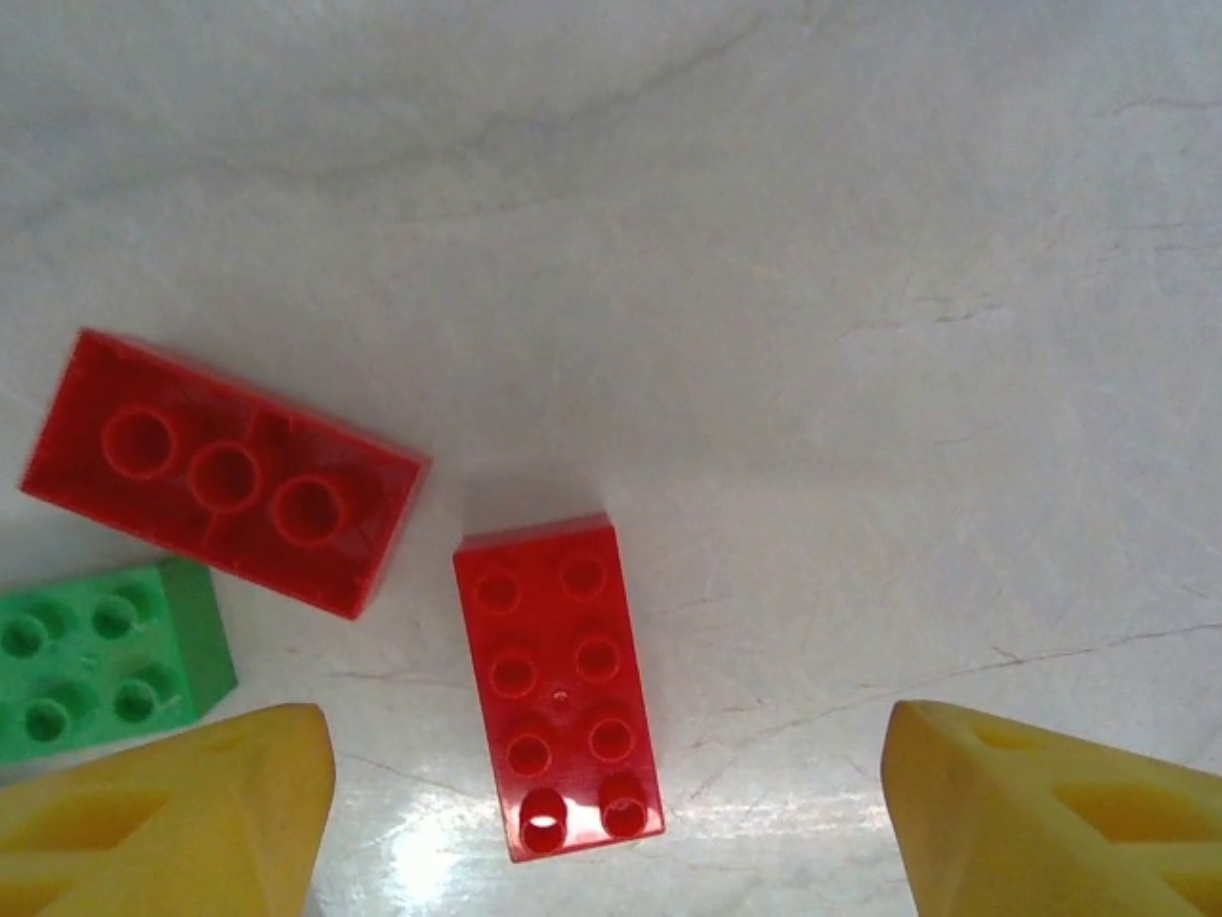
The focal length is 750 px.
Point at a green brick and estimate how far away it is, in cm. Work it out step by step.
Position in the image: (105, 660)
Edge pixels: (87, 577), (122, 737)
Span in pixels = √((122 − 87)² + (737 − 577)²) = 164 px
True span ≈ 3.1 cm
Depth = focal length × true span ÷ span in pixels = 750 × 3.1 ÷ 164 = 14.2 cm
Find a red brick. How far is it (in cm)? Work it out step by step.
Position in the image: (558, 684)
Edge pixels: (531, 529), (592, 846)
Span in pixels = √((592 − 531)² + (846 − 529)²) = 323 px
True span ≈ 6.4 cm
Depth = focal length × true span ÷ span in pixels = 750 × 6.4 ÷ 323 = 14.9 cm
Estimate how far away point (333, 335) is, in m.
0.156
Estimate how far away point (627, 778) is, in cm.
14.8
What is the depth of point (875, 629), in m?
0.169
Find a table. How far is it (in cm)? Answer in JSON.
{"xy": [860, 287], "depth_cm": 16.3}
